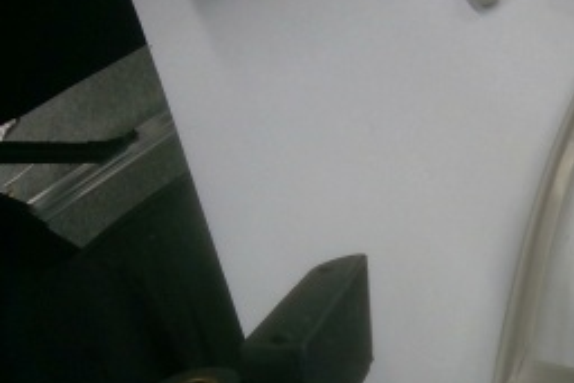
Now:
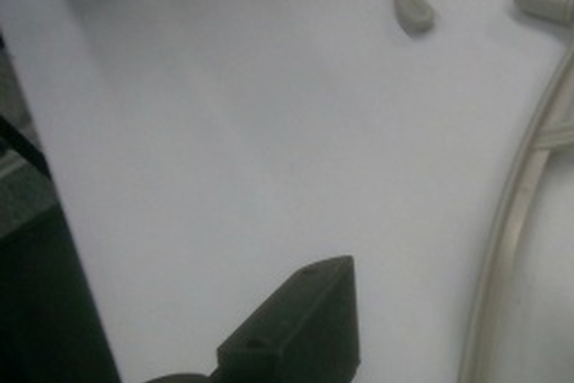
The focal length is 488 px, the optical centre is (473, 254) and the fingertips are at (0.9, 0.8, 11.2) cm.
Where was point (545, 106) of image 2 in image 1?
out of view
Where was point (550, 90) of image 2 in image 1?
out of view
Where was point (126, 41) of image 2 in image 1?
[238, 29]
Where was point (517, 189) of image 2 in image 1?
[568, 137]
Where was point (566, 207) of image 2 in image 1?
out of view
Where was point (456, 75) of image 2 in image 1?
[517, 43]
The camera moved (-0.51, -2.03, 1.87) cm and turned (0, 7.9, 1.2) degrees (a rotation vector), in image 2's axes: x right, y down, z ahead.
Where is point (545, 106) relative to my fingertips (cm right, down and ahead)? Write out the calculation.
Same point in image 1: out of view, so can't triangulate
Estimated depth ≈ 16.4 cm
Right of the camera = (x - centre x) · depth / focal length = (545 - 473) · 16.4 / 488 = 2.4 cm
Down from the camera = (y - centre y) · depth / focal length = (106 - 254) · 16.4 / 488 = -5.0 cm
From the fingertips = (right, down, depth) - fingertips = (2.4, -5.0, 16.4) - (0.9, 0.8, 11.2) = (1.5, -5.8, 5.2) cm
Between the fingers? no
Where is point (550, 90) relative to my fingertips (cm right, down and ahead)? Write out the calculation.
Same point in image 1: out of view, so can't triangulate
Estimated depth ≈ 16.5 cm
Right of the camera = (x - centre x) · depth / focal length = (550 - 473) · 16.5 / 488 = 2.6 cm
Down from the camera = (y - centre y) · depth / focal length = (90 - 254) · 16.5 / 488 = -5.5 cm
From the fingertips = (right, down, depth) - fingertips = (2.6, -5.5, 16.5) - (0.9, 0.8, 11.2) = (1.7, -6.3, 5.3) cm
Between the fingers? no
